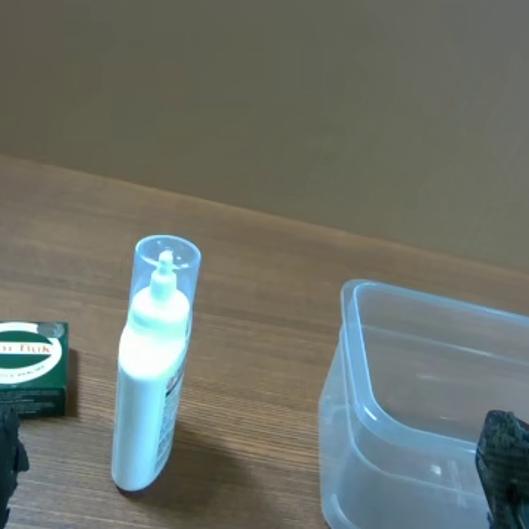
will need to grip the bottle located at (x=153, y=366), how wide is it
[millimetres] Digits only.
30
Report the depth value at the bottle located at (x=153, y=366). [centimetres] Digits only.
20.9
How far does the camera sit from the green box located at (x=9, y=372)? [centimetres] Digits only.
27.7
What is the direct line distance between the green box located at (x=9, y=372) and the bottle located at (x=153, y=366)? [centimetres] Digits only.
12.1
